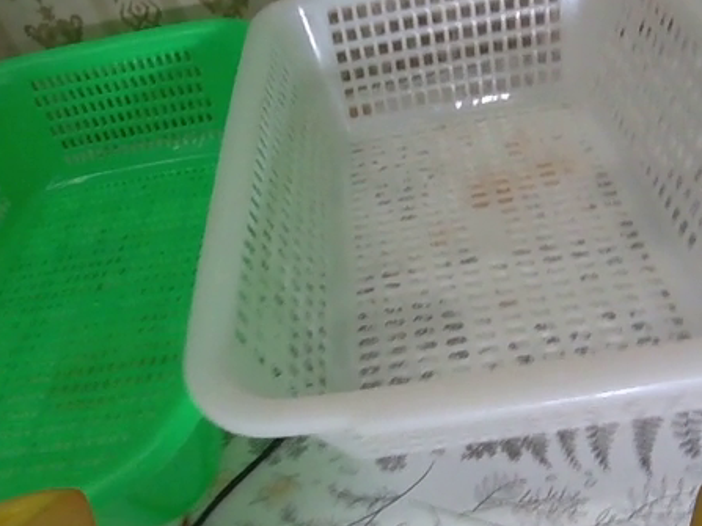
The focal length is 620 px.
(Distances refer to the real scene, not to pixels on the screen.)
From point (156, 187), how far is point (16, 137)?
11.7cm

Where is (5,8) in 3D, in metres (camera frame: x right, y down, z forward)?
(-0.271, -0.200, 0.500)

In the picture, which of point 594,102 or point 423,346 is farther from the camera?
point 594,102

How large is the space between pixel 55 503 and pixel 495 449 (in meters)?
0.23

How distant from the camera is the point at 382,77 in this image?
0.46 m

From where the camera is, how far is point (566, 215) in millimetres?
373

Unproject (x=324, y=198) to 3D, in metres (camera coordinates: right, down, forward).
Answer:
(-0.017, -0.042, 0.404)

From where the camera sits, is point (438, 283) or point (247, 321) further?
point (438, 283)

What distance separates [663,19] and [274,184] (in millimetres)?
244

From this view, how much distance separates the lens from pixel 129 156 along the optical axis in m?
0.52

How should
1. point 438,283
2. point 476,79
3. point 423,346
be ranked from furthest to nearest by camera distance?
point 476,79, point 438,283, point 423,346

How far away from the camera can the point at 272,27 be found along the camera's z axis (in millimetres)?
423

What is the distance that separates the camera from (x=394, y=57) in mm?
454

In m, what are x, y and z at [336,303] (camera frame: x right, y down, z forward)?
(-0.008, 0.024, 0.354)

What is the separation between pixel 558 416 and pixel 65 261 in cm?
35.7

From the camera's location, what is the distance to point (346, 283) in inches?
14.52

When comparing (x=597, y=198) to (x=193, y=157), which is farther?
(x=193, y=157)

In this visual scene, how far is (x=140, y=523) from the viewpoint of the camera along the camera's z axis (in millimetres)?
279

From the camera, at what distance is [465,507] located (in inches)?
10.59

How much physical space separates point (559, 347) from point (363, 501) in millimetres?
125

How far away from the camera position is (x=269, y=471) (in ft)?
0.99

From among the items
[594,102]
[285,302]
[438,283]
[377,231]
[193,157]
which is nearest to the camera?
[285,302]

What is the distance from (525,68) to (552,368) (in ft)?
1.07
